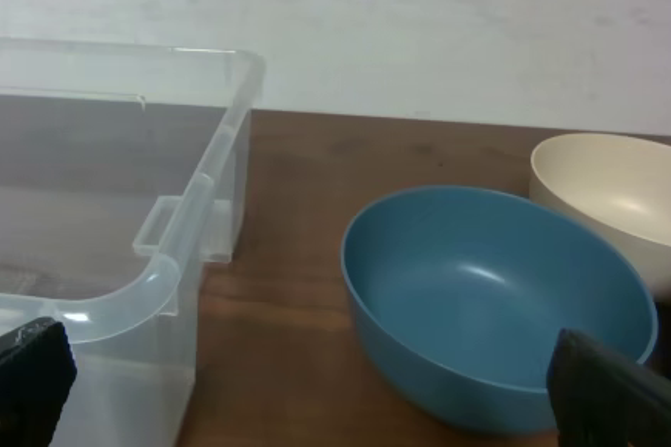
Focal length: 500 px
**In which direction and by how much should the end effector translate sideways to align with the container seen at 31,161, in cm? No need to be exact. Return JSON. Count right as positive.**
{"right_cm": -24}

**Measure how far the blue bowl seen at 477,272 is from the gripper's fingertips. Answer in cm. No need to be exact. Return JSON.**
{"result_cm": 29}

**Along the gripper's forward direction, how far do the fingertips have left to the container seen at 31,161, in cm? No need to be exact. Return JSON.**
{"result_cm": 32}

